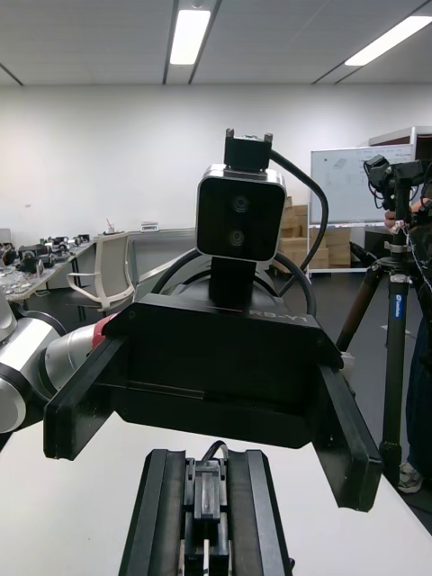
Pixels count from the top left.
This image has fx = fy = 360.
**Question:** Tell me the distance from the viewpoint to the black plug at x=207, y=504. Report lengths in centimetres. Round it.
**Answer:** Estimated at 8 cm.

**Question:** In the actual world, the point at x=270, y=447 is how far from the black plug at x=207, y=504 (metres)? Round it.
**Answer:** Straight line: 0.69 m.

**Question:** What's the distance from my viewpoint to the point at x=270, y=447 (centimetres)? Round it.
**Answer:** Roughly 71 cm.

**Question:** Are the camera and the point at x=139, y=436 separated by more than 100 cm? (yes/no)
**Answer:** no

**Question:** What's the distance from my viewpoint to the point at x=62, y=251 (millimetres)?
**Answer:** It's roughly 3621 mm from the lens.

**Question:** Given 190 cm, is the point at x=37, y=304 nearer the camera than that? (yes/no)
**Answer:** no

